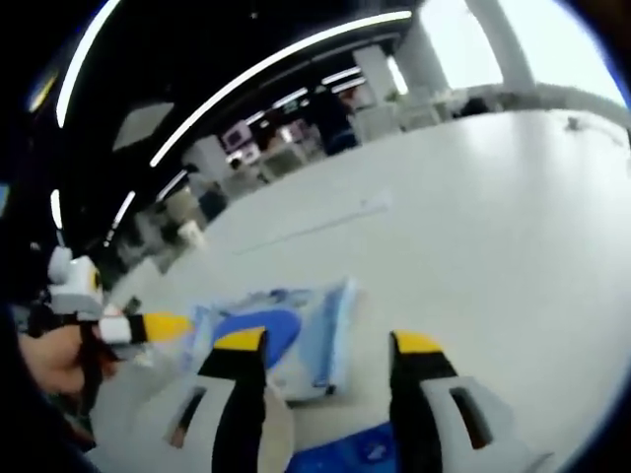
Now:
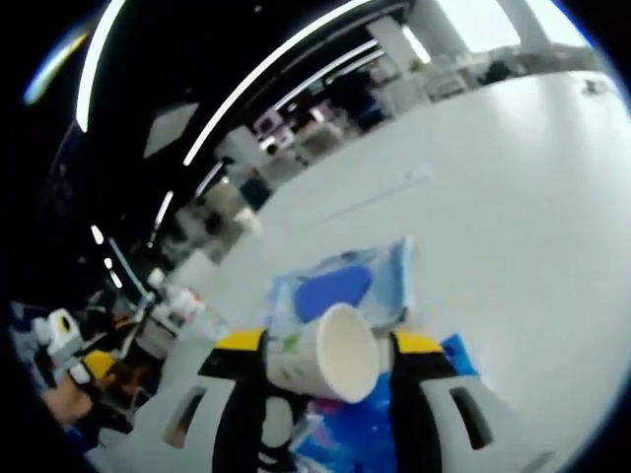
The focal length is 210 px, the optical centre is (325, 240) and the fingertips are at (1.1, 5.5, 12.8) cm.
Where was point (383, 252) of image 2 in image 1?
[316, 297]
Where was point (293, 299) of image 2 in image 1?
[212, 337]
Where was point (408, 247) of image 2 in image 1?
[349, 294]
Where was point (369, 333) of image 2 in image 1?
[283, 405]
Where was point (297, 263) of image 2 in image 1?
[226, 293]
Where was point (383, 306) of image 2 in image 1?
[307, 372]
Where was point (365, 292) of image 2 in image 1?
[288, 347]
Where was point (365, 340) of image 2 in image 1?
[278, 413]
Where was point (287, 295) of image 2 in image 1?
[207, 331]
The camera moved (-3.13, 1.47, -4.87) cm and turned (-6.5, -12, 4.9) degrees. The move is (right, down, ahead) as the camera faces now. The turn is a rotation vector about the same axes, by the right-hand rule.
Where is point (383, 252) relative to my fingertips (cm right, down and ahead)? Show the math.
In image 1: (316, 297)
Lens distortion: small
With the camera's turn undone = (316, 297) rotated by (6.5, 12, -4.9) degrees = (364, 271)
Shift in x = 364 - 383 = -19 px
Pixels from centre = 364 - 325 = 39 px
Depth = (focal length * move right - pixels from centre * move ahead) / shift = (210 * (-3.13) - 39 * (-4.87)) / (-19) = (-657.3 - (-189.93)) / (-19) = -467.37 / (-19) = 24.6 cm
Right of the camera ~ 7.0 cm
Down from the camera ~ 1.5 cm
Offset = (right, down, depth) - fingertips = (7.0, 1.5, 24.6) - (1.1, 5.5, 12.8) = (5.9, -4.0, 11.8) cm
Would the fingertips close on that exact spot? no
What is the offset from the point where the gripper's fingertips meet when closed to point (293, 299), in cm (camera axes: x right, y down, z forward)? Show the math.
In image 1: (212, 337)
Lens distortion: too large to triangulate
Depth ~ 28.4 cm
Right of the camera ~ -4.5 cm
Down from the camera ~ 8.2 cm
Offset = (right, down, depth) - fingertips = (-4.5, 8.2, 28.4) - (1.1, 5.5, 12.8) = (-5.6, 2.7, 15.6) cm
Would the fingertips close on that exact spot? no
